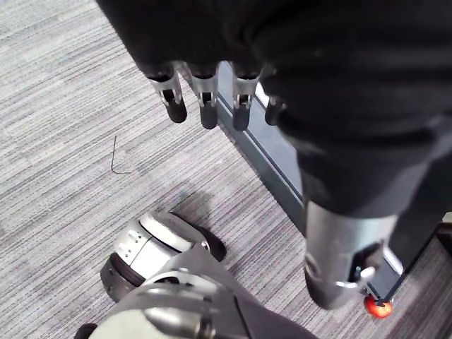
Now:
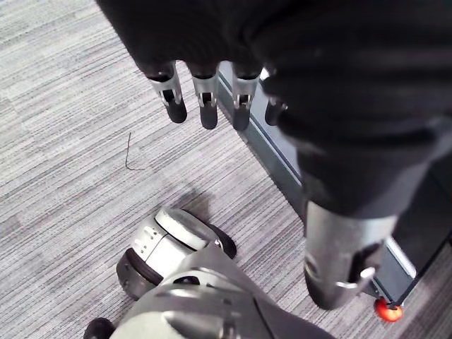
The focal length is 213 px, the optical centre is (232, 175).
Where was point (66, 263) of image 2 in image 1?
[52, 270]
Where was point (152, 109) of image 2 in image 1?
[137, 111]
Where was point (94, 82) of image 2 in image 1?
[78, 86]
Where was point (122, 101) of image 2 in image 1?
[107, 104]
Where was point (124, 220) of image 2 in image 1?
[111, 225]
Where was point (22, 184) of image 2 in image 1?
[6, 191]
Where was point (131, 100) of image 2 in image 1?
[115, 103]
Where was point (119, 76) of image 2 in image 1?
[103, 79]
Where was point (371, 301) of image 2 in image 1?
[360, 298]
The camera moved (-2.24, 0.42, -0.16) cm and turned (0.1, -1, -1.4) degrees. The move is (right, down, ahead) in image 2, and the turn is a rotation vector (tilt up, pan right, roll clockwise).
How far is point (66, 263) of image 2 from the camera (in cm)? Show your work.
Same point in image 1: (52, 270)
Lens distortion: small
Without the rotation = (52, 270) rotated by (-0.1, 1, 1.4) degrees = (56, 265)
Shift in x = 56 - 66 = -10 px
Pixels from centre = 56 - 232 = -176 px
Depth = (focal length * move right - pixels from centre * move ahead) / shift = (213 * (-2.24) - (-176) * (-0.16)) / (-10) = (-477.12 - 28.16) / (-10) = -505.28 / (-10) = 50.5 cm
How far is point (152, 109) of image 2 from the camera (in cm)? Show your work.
Same point in image 1: (137, 111)
Lens distortion: small
Without the rotation = (137, 111) rotated by (-0.1, 1, 1.4) degrees = (143, 110)
Shift in x = 143 - 152 = -9 px, too small to triangulate
Depth by eye: about 60.4 cm
